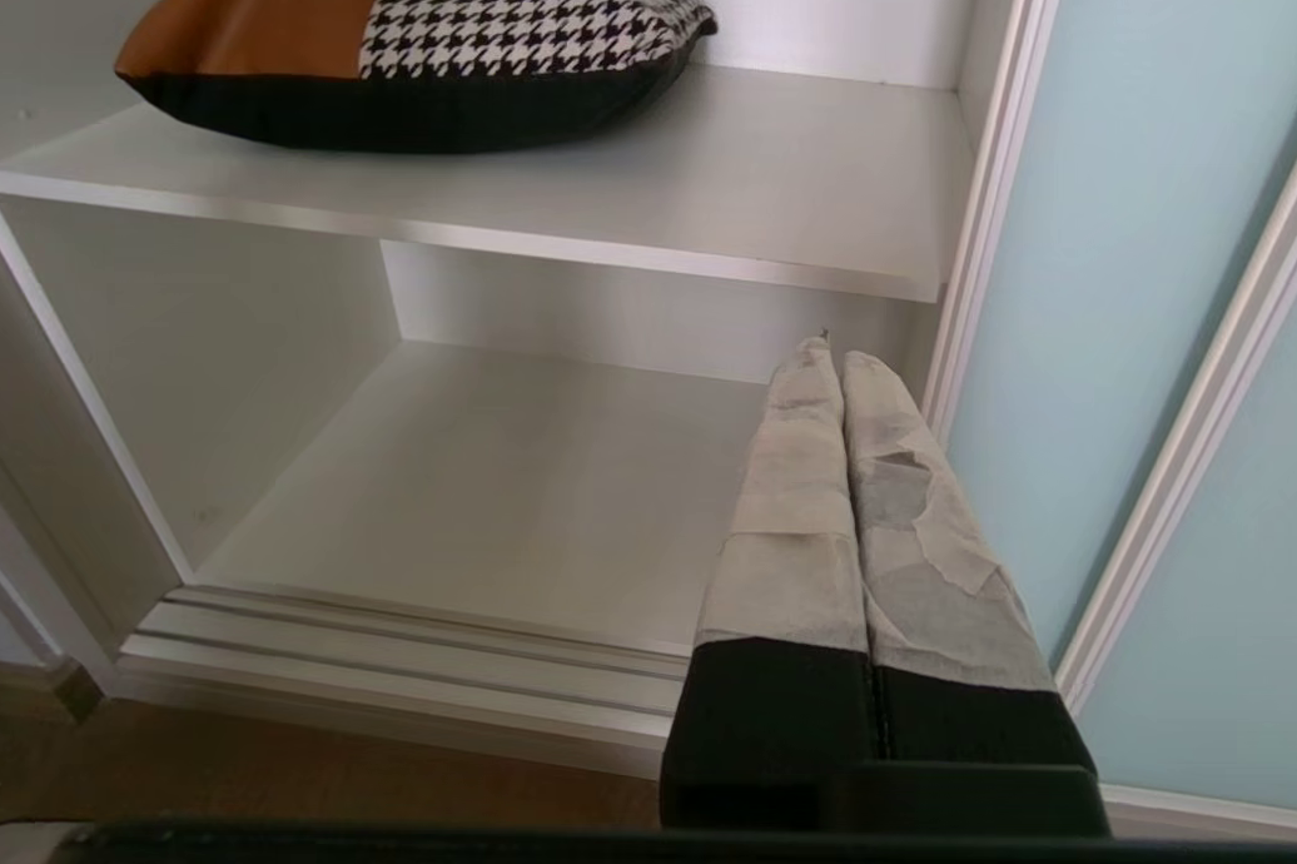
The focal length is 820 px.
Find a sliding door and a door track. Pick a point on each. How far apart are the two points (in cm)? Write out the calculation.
Sliding door: at (1144, 338), depth: about 50.5 cm
Door track: at (406, 664), depth: about 81.1 cm
Difference in the image plane: about 66.3 cm
Depth difference = 81.1 - 50.5 = 30.6 cm
Distance = sqrt(difference in the image plane^2 + depth difference^2) = sqrt(66.3^2 + 30.6^2) = 73.0 cm
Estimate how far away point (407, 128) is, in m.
0.617
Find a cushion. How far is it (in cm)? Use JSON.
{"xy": [418, 50], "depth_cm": 58.3}
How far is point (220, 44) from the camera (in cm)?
59.7
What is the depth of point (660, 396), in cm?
113.2
